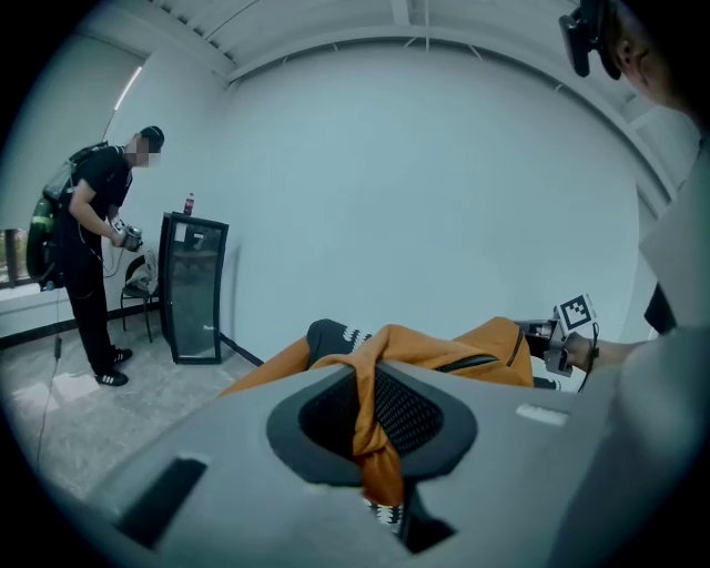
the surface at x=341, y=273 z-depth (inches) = 33
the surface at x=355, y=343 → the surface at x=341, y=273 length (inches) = 14
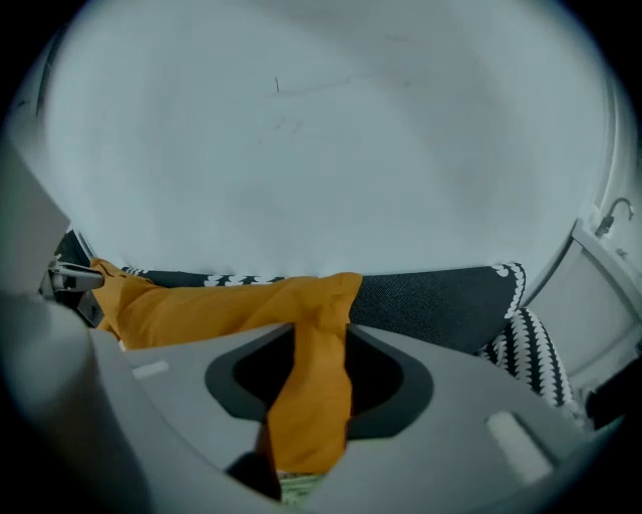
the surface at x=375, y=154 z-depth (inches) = 6
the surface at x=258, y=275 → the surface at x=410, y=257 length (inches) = 12
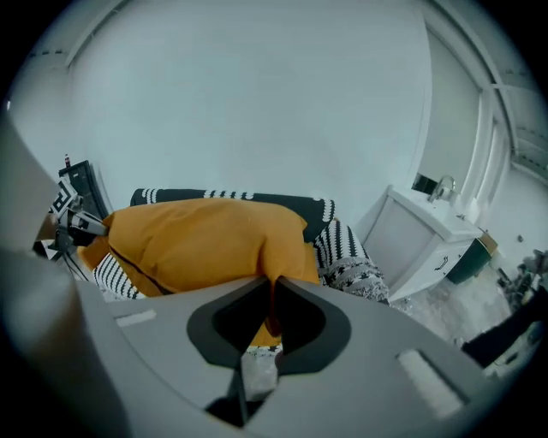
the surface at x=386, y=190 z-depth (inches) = 28
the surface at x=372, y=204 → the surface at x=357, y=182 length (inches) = 8
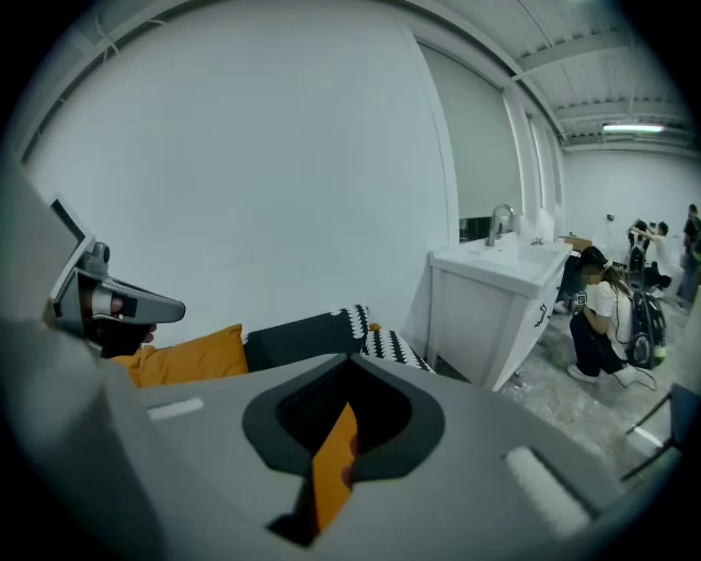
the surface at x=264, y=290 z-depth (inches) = 24
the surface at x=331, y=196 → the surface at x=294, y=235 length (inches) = 8
